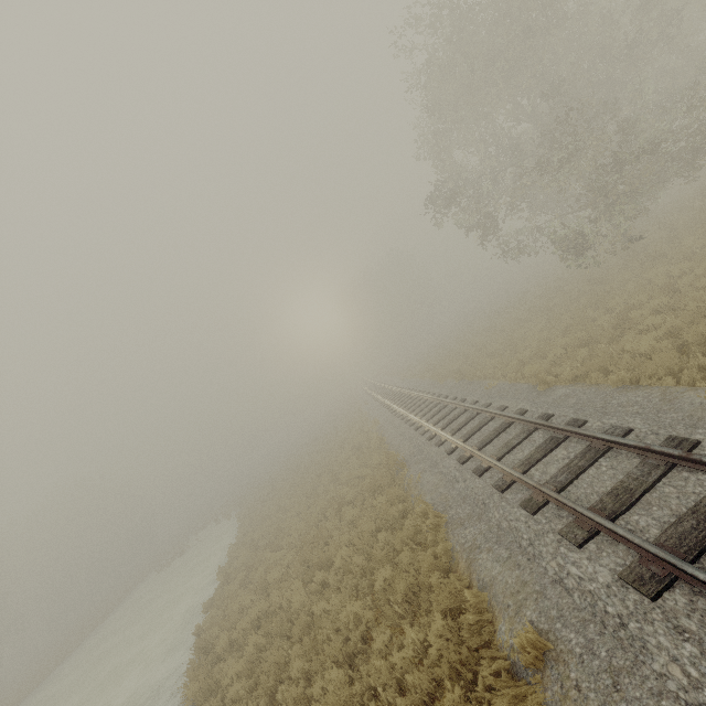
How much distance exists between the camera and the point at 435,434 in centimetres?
1382

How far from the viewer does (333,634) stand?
781cm

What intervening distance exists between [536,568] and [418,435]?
9.82m

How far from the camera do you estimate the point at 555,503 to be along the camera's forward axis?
6.20 metres

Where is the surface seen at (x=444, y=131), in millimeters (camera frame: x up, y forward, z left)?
(13491, 21531, -5551)

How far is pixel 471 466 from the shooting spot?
9.68 m

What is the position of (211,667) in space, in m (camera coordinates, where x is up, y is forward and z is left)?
(-9.54, 10.69, 4.29)

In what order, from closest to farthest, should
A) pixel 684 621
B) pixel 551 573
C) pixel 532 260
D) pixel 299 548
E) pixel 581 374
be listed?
pixel 684 621 < pixel 551 573 < pixel 581 374 < pixel 299 548 < pixel 532 260

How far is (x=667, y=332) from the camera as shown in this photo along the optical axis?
31.1 feet

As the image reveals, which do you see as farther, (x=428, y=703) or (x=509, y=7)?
(x=509, y=7)

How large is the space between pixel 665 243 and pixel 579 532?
57.9 ft

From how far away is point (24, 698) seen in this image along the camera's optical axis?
89.5 ft

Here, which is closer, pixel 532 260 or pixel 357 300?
pixel 532 260

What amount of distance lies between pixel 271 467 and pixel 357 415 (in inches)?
796

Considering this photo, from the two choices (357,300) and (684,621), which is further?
(357,300)

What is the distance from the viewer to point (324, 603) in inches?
364

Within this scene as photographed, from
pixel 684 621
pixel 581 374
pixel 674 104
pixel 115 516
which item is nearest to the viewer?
pixel 684 621

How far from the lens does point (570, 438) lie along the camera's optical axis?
7699 millimetres

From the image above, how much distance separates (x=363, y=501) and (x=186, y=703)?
7.86 m
